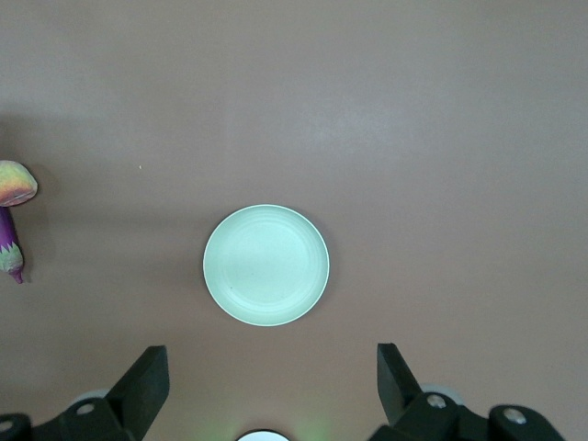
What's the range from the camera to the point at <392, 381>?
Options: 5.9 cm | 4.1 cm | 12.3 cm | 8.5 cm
12.3 cm
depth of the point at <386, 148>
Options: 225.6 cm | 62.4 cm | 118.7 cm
62.4 cm
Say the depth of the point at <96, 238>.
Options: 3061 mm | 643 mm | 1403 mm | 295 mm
643 mm
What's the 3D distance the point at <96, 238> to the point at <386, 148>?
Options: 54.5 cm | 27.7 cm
54.5 cm
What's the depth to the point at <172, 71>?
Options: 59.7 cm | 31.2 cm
59.7 cm
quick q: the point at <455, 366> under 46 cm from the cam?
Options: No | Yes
No
